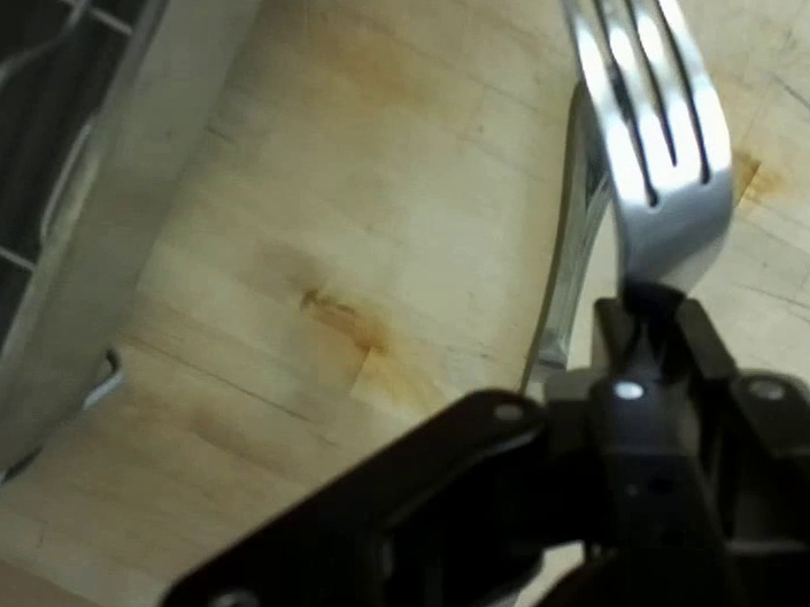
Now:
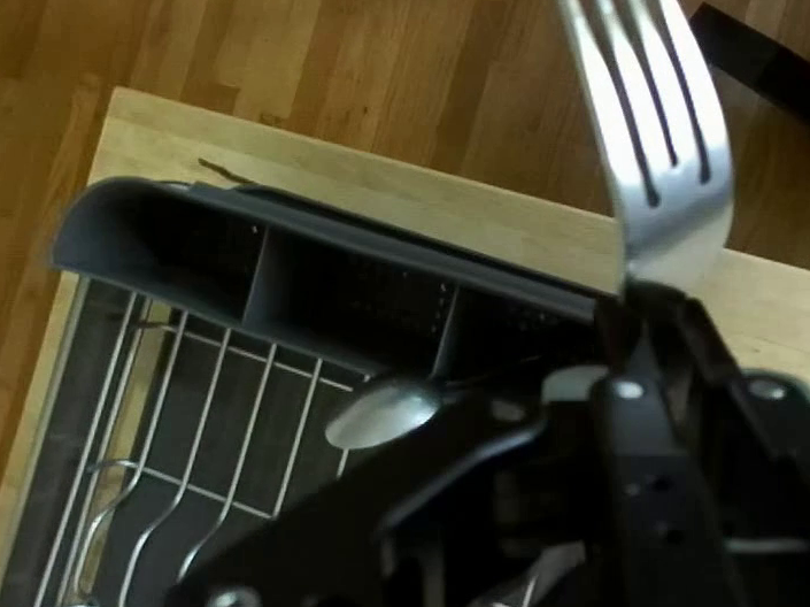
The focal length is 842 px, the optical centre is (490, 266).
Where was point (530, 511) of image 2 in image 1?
on the gripper
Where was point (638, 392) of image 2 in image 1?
on the gripper
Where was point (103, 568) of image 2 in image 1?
out of view
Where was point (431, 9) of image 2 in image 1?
out of view
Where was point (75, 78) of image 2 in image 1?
out of view
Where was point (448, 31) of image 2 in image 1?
out of view
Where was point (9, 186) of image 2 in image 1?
out of view
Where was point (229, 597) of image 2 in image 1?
on the gripper
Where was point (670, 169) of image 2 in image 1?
moved
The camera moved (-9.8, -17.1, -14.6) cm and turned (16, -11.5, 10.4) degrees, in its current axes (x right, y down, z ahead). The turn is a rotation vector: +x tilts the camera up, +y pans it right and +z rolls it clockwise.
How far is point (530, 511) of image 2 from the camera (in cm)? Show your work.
Match in image 1: it moves with the camera, so can't triangulate
Estimated depth ≈ 12.1 cm
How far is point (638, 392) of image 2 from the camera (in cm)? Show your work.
Match in image 1: it moves with the camera, so can't triangulate
Estimated depth ≈ 12.7 cm
